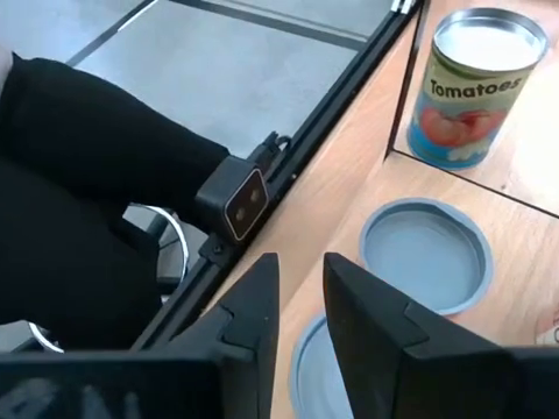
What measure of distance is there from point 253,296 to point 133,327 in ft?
1.549

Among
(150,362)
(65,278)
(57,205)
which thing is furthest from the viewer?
(57,205)

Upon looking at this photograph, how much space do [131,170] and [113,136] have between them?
0.056 metres

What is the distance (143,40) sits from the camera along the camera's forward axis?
6.026ft

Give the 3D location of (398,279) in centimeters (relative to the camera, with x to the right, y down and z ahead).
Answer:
(6.0, 3.5, 18.9)

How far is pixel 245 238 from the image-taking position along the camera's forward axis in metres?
0.284

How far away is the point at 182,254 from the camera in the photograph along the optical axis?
1.108 metres

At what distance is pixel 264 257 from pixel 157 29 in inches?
82.44

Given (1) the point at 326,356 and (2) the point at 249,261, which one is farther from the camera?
(2) the point at 249,261

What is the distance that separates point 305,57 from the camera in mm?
1631

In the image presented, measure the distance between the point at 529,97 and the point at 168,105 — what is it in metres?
1.438

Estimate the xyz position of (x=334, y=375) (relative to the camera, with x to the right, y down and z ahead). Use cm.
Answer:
(2.1, 6.4, 14.5)

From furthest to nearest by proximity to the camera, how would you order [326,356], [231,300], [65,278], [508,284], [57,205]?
1. [57,205]
2. [65,278]
3. [508,284]
4. [326,356]
5. [231,300]

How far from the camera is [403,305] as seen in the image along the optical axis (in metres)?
0.071

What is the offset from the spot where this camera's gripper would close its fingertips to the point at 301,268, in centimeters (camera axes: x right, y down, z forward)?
(0.8, 2.5, 17.0)

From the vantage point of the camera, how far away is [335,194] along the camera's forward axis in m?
0.311

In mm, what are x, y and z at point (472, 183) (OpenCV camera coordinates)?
(126, -17, 246)

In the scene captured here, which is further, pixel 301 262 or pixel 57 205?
pixel 57 205

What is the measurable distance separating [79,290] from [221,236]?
0.963 ft

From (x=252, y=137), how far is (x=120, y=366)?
4.615 feet

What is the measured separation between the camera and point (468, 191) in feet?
0.799

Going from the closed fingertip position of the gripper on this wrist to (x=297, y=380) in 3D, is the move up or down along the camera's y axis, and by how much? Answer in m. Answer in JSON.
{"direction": "down", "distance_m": 0.046}

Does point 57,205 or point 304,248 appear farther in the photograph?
point 57,205

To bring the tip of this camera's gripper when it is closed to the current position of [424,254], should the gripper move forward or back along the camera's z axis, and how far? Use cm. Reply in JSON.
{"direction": "forward", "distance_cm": 8.6}

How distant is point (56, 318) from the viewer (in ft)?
1.511

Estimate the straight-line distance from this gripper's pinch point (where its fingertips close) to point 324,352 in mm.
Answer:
55

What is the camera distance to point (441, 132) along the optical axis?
0.917 ft
